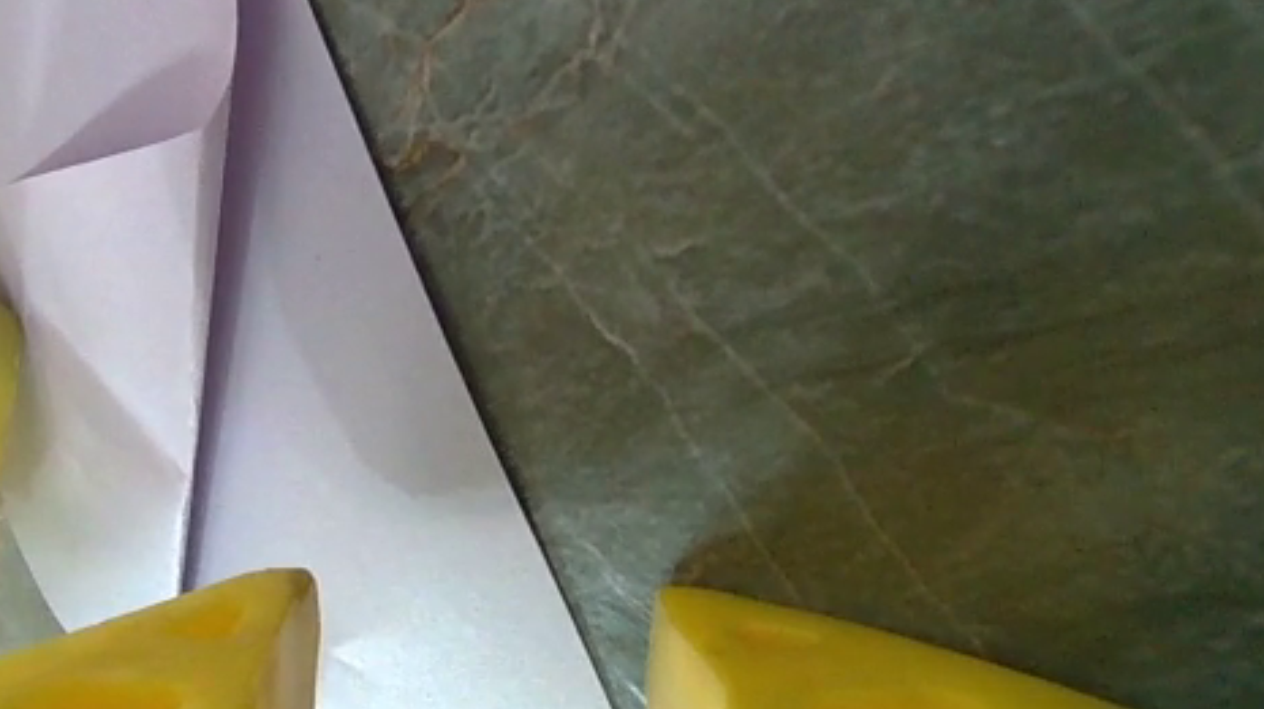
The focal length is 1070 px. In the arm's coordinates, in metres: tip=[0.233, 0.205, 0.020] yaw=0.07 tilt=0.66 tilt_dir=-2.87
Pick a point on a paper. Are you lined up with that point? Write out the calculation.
Paper: at (341, 476)
Going straight down, the gripper lands at: (529, 578)
Gap right in the image ≈ -0.022 m
Gap up in the image ≈ 0.001 m
Image right, in the arm's axes = (cos(yaw), sin(yaw)) = (cos(0.07), sin(0.07)) = (0.998, 0.070)
Image up, in the arm's axes = (-sin(yaw), cos(yaw)) = (-0.070, 0.998)
Move = gap right × image right + gap up × image up = -0.022 × (0.998, 0.070) + 0.001 × (-0.070, 0.998) = (-0.022, -0.001) m
Target = tip + move = (0.233, 0.205) + (-0.022, -0.001) = (0.211, 0.204) m
Length of the move = √((-0.022)² + (-0.001)²) = 0.022 m
Lined up (within 0.02 m)? 0.022 ≥ 0.02, so no
